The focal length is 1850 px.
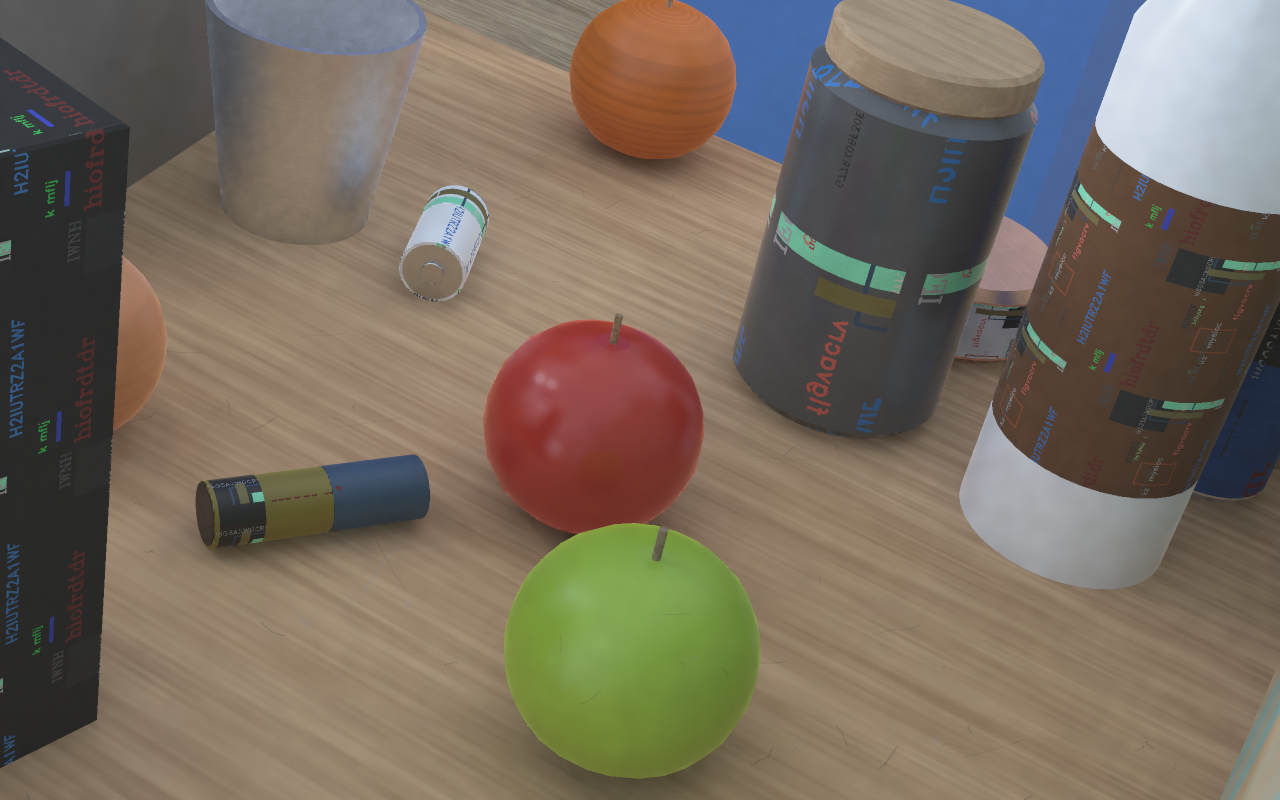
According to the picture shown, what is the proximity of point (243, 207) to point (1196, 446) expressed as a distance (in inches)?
14.48

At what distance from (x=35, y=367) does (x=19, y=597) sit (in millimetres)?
67

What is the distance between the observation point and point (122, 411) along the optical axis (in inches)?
22.68

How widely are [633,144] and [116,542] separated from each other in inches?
13.65

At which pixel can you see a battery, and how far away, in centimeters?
(444, 243), 70.1 centimeters

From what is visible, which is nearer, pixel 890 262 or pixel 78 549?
pixel 78 549

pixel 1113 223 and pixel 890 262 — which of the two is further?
pixel 890 262

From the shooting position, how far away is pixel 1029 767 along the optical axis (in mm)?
561

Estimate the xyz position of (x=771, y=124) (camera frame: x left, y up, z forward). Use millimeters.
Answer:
(-147, 308, 2073)

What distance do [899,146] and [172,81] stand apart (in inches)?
11.93

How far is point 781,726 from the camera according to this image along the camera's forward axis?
0.554 m

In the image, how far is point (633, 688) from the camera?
0.483m

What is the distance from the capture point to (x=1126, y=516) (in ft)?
2.058

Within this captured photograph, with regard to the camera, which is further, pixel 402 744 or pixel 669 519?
pixel 669 519

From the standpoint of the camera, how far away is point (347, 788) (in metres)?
0.499

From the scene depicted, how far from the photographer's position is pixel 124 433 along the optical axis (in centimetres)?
60.7

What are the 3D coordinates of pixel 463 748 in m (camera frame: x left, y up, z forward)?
(0.050, -0.098, 0.520)

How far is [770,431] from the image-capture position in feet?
2.251
